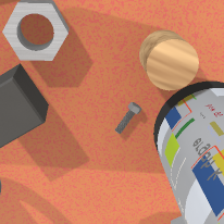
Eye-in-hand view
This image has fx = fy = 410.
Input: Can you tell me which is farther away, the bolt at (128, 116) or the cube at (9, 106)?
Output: The bolt is the farther one.
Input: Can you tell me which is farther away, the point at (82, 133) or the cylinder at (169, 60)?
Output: The point at (82, 133) is the farther one.
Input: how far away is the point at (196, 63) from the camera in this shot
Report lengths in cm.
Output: 22.8 centimeters, roughly.
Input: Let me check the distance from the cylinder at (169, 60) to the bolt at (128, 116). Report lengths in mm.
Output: It's about 52 millimeters.
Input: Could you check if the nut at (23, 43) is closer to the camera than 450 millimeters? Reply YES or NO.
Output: YES.
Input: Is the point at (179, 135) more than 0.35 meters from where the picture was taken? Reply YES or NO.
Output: NO.
